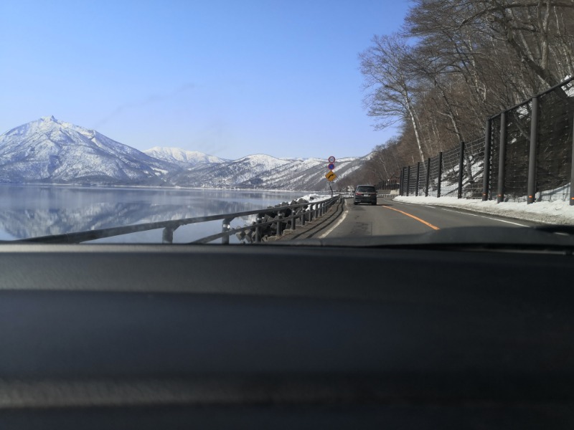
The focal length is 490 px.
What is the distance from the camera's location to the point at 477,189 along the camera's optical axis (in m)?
30.1

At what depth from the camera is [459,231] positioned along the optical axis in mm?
2521

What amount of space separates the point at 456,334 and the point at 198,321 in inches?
35.7

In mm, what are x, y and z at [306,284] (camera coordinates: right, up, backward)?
(74, -271, -1896)

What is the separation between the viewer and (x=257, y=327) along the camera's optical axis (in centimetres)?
172

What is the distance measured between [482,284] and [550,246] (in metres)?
0.78

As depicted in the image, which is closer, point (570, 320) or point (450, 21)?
point (570, 320)

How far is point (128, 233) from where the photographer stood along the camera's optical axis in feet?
11.4

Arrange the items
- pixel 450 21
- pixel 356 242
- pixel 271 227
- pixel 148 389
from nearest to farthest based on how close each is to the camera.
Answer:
1. pixel 148 389
2. pixel 356 242
3. pixel 271 227
4. pixel 450 21

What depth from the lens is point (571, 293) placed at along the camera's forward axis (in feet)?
6.06

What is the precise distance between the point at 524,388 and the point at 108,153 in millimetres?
7300

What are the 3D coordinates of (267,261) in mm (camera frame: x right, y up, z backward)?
(-78, -194, -2014)

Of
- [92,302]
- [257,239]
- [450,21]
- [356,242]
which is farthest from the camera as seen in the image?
[450,21]

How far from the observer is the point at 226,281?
1.93m

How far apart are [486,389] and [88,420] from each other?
3.97 ft

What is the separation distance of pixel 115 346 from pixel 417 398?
1.00m

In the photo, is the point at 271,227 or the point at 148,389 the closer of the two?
the point at 148,389

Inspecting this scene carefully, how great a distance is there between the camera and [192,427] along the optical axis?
1408mm

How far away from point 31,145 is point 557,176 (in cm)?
1851

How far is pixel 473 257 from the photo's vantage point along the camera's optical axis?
2.07m

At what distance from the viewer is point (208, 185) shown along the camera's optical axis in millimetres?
52125

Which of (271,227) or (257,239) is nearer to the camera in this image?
(257,239)

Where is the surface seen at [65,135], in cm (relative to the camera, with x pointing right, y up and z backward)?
(-270, 98, -596)
